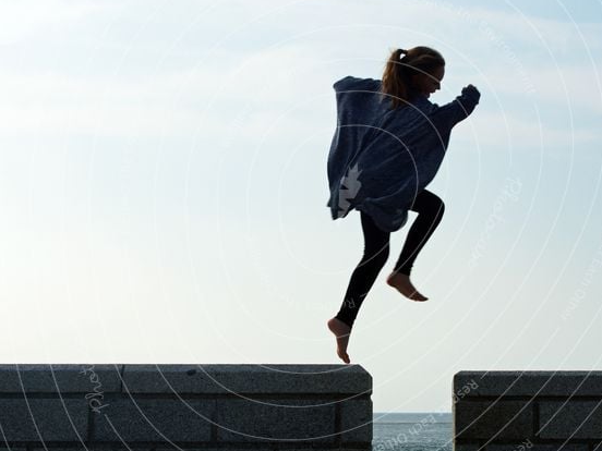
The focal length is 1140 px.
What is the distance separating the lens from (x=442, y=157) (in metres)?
8.90

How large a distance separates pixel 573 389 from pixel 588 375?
0.51ft

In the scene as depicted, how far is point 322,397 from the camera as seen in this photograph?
8.28 m

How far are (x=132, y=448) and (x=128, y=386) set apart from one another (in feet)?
1.53

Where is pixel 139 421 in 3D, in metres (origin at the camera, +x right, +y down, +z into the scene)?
(-1.19, 1.44, 8.41)

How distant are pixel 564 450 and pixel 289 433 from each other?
6.73ft

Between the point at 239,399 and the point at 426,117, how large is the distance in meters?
2.60

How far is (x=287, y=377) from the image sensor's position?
27.2ft

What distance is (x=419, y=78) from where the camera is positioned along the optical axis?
8.91 m

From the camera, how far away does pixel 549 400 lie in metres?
8.38

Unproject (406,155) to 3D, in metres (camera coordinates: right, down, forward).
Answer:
(0.82, -0.55, 8.85)

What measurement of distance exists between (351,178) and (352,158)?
0.57 ft

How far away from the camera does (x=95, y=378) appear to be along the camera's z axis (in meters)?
8.38

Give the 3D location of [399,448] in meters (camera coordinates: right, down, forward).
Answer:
(4.06, 9.18, 46.65)

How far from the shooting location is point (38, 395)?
8.49 meters

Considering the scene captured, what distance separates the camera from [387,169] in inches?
349

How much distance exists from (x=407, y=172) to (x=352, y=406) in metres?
1.89

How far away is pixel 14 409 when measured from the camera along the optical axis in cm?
852
